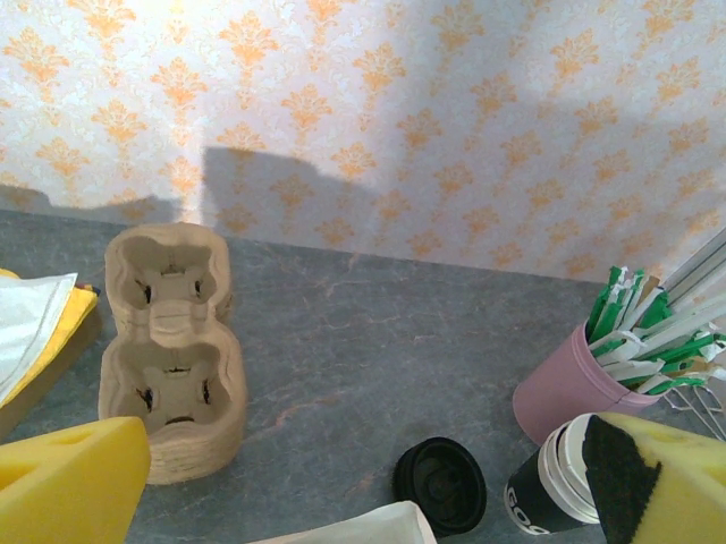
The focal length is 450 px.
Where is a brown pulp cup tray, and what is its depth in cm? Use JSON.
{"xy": [175, 263], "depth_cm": 44.6}
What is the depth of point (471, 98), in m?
0.532
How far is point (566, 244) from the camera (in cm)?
72.7
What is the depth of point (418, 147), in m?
0.577
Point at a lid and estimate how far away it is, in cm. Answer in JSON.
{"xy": [437, 475], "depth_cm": 46.1}
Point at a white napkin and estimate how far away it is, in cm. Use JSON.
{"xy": [31, 303], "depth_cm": 45.1}
